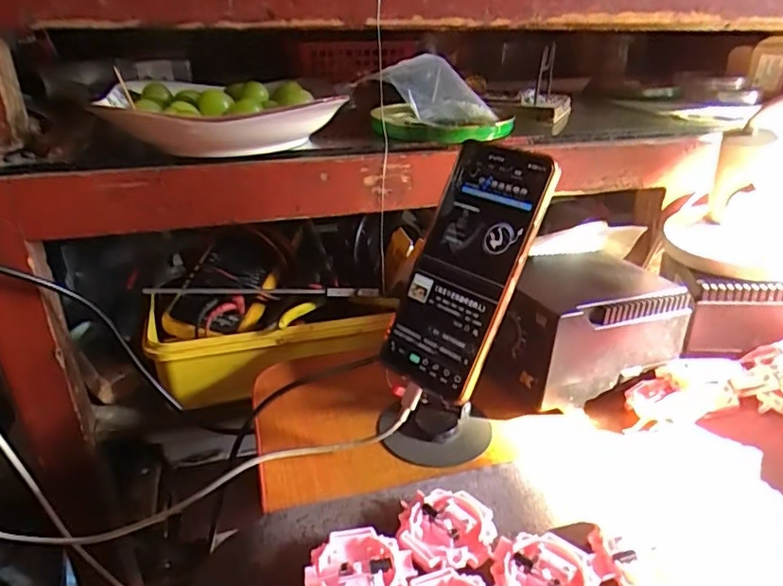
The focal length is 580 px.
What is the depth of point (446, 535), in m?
0.320
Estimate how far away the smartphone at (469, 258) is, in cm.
38.3
